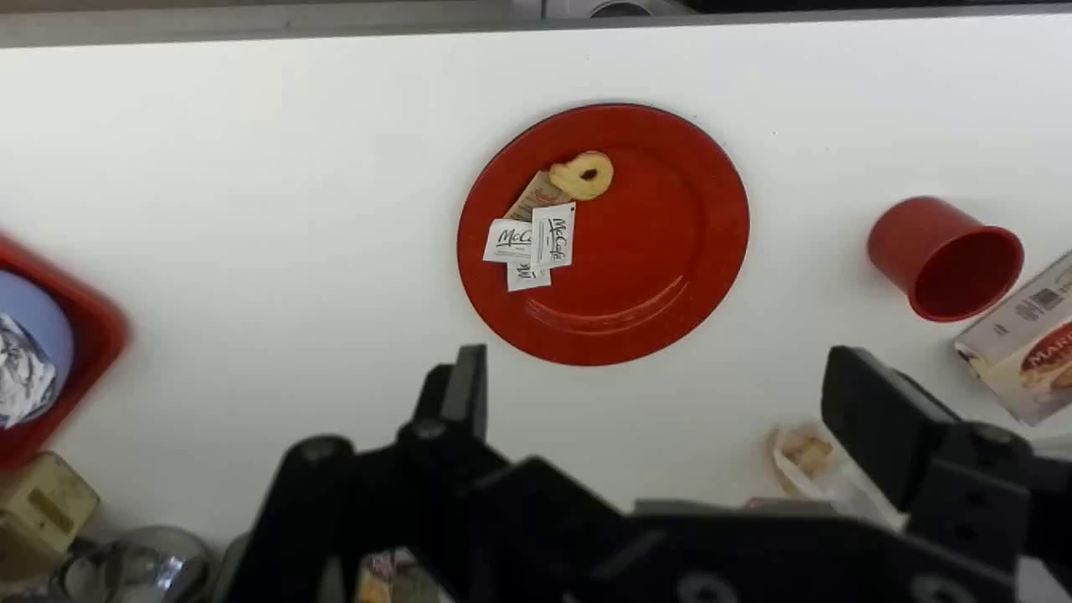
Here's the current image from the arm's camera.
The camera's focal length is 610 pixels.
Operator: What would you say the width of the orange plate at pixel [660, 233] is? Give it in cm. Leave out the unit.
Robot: 26.0
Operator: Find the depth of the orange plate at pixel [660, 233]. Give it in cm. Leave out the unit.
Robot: 56.9
